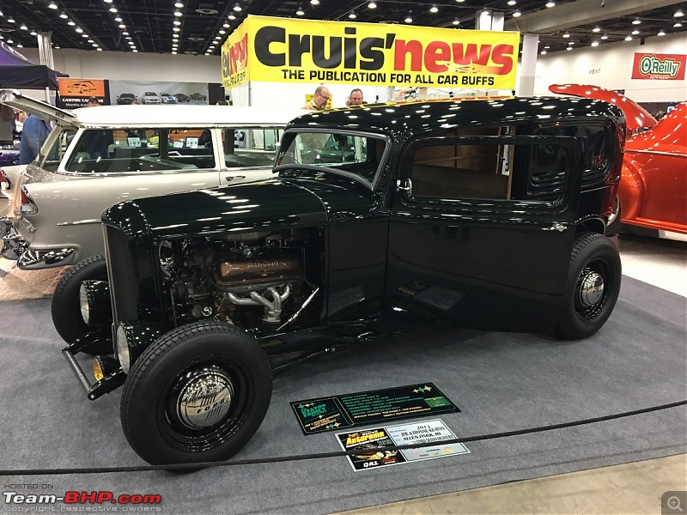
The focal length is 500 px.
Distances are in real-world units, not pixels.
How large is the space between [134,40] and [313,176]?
1990 cm

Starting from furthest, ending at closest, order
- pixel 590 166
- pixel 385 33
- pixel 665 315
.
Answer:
1. pixel 385 33
2. pixel 665 315
3. pixel 590 166

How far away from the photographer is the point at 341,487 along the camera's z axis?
7.35ft

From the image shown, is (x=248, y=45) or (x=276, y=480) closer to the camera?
(x=276, y=480)

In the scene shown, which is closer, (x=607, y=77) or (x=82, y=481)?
(x=82, y=481)

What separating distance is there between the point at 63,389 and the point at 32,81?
21.4 ft

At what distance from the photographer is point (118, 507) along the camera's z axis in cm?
210

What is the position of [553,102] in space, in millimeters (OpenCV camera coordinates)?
(1357, -1002, 3236)

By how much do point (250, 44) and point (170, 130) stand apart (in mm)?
2398

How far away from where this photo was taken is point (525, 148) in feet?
11.2

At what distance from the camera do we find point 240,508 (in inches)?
82.9

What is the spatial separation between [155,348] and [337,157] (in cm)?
180

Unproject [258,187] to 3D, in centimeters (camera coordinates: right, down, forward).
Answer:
(-50, -41, 295)

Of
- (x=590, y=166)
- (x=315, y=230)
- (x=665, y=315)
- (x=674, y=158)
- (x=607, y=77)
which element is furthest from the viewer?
(x=607, y=77)

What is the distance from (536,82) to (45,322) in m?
21.7

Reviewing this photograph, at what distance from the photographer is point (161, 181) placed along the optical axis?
4.69 meters

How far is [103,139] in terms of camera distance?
4.59 meters

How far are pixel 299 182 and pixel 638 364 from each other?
2614 mm

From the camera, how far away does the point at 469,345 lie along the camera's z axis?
12.1 feet

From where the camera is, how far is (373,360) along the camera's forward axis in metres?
3.39

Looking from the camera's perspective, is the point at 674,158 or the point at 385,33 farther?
the point at 385,33

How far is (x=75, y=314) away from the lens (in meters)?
3.25

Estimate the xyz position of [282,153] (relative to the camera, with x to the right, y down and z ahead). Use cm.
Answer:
(-45, -78, 375)
